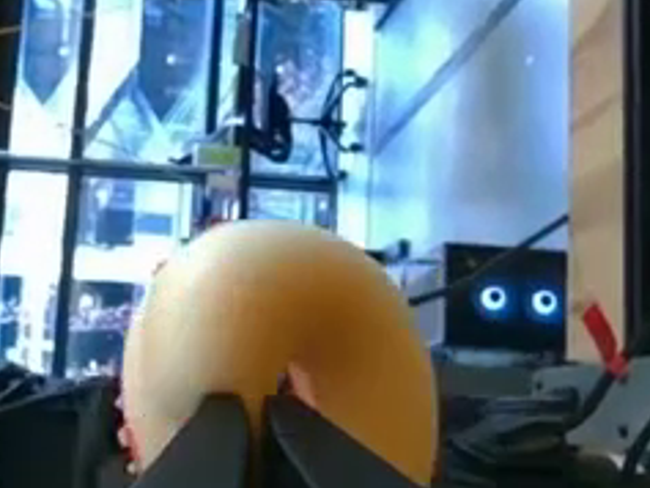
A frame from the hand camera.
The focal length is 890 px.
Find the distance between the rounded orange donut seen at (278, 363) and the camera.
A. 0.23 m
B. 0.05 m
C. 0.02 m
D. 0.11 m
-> D
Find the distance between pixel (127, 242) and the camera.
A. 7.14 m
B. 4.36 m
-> B
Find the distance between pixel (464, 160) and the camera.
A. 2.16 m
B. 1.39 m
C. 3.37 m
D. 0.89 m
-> C
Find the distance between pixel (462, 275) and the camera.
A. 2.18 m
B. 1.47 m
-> A
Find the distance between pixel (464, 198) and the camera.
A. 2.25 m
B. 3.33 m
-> B
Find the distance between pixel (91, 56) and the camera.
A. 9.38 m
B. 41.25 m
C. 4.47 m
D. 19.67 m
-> C
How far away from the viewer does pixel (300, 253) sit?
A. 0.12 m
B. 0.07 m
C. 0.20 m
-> A
